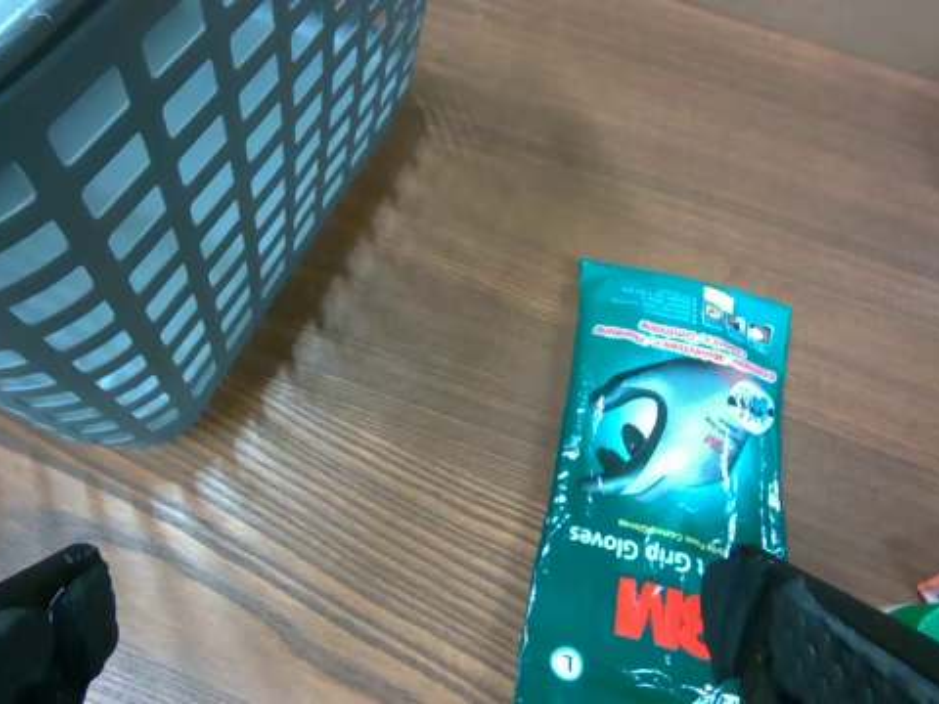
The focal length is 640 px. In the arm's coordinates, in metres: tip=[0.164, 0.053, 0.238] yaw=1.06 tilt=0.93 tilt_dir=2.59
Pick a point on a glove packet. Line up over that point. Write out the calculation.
Glove packet: at (671, 470)
Going straight down, the gripper lands at: (383, 649)
Offset right in the image ≈ 0.161 m
Offset up in the image ≈ 0.094 m
Image right, in the arm's axes = (cos(yaw), sin(yaw)) = (cos(1.06), sin(1.06)) = (0.489, 0.872)
Image up, in the arm's axes = (-sin(yaw), cos(yaw)) = (-0.872, 0.489)
Move = offset right × image right + offset up × image up = 0.161 × (0.489, 0.872) + 0.094 × (-0.872, 0.489) = (-0.003, 0.186) m
Goal = tip + move = (0.164, 0.053) + (-0.003, 0.186) = (0.161, 0.239) m
Distance to move = √((-0.003)² + 0.186²) = 0.186 m
Lined up already (within 0.02 m)? 0.186 ≥ 0.02, so no
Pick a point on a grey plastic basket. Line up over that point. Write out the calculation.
Grey plastic basket: at (87, 196)
Going straight down, the gripper lands at: (383, 649)
Offset right in the image ≈ -0.088 m
Offset up in the image ≈ 0.102 m
Image right, in the arm's axes = (cos(yaw), sin(yaw)) = (cos(1.06), sin(1.06)) = (0.489, 0.872)
Image up, in the arm's axes = (-sin(yaw), cos(yaw)) = (-0.872, 0.489)
Move = offset right × image right + offset up × image up = -0.088 × (0.489, 0.872) + 0.102 × (-0.872, 0.489) = (-0.132, -0.027) m
Goal = tip + move = (0.164, 0.053) + (-0.132, -0.027) = (0.032, 0.026) m
Distance to move = √((-0.132)² + (-0.027)²) = 0.135 m
Lined up already (within 0.02 m)? 0.135 ≥ 0.02, so no
